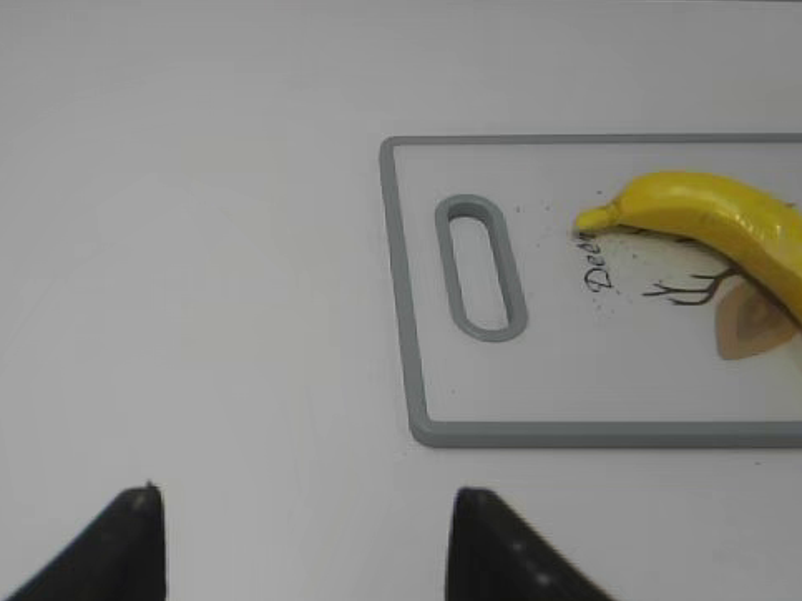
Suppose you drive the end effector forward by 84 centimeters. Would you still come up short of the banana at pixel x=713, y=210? nope
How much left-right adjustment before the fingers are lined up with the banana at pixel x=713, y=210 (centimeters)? right 22.2 centimeters
